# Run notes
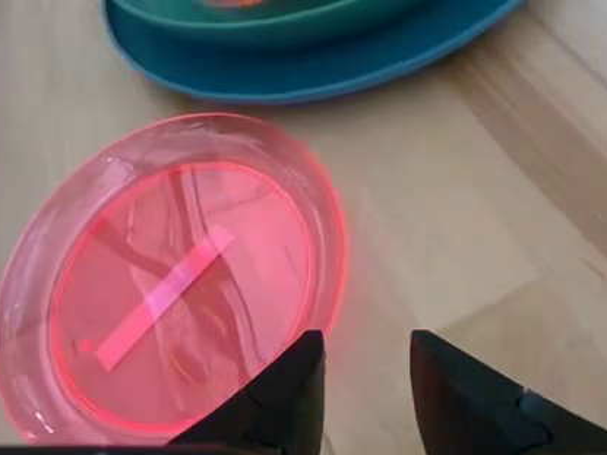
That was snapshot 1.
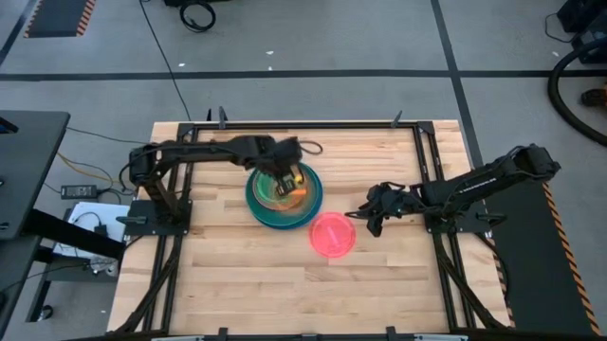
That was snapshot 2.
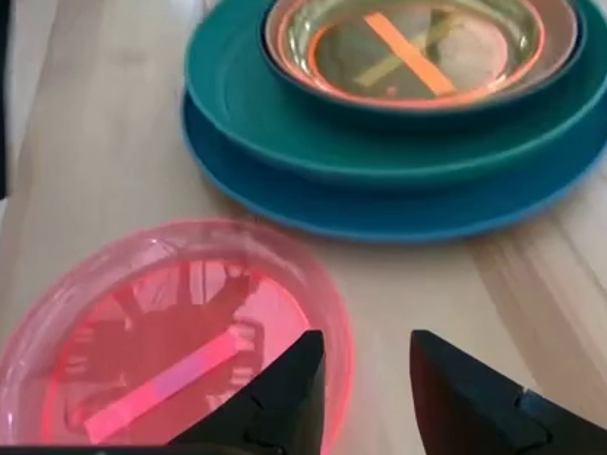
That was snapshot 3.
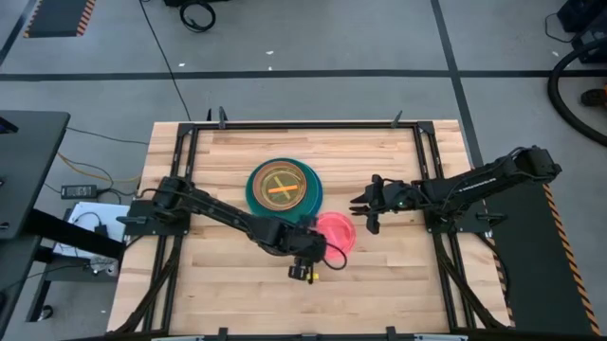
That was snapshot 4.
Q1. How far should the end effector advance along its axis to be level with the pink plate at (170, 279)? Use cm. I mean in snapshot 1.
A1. 9.2 centimetres.

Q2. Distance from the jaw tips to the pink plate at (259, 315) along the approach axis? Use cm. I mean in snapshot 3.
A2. 10.6 centimetres.

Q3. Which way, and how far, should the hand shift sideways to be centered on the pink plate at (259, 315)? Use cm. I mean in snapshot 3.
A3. Left: 4.3 centimetres.

